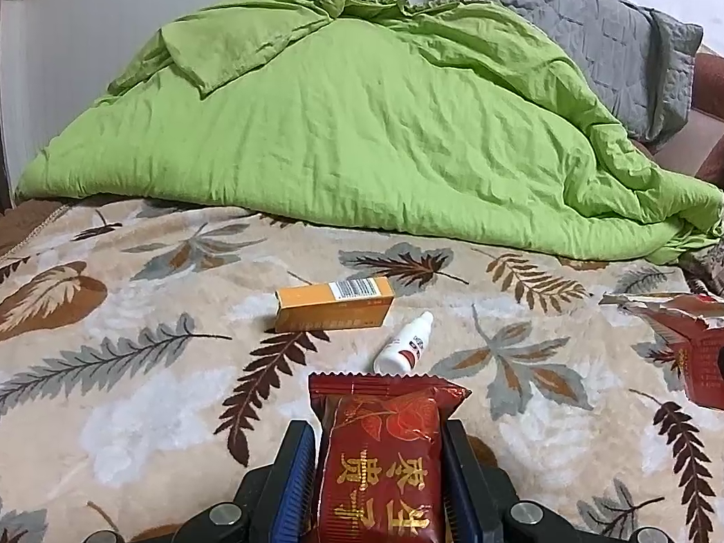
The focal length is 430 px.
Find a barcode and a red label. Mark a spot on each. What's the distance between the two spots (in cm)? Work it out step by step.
Barcode: at (357, 288), depth ≈ 37.3 cm
Red label: at (402, 346), depth ≈ 34.6 cm
Gap across the image ≈ 6.2 cm
Depth gap = 37.3 − 34.6 = 2.7 cm
Total distance = √(gap across the image² + depth gap²) = √(6.2² + 2.7²) = 6.8 cm
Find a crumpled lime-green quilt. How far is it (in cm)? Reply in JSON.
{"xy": [365, 139], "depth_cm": 60.5}
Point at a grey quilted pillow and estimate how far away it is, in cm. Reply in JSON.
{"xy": [586, 35], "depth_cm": 72.2}
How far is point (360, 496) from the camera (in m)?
0.090
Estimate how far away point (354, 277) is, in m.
0.484
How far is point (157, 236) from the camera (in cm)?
47.5
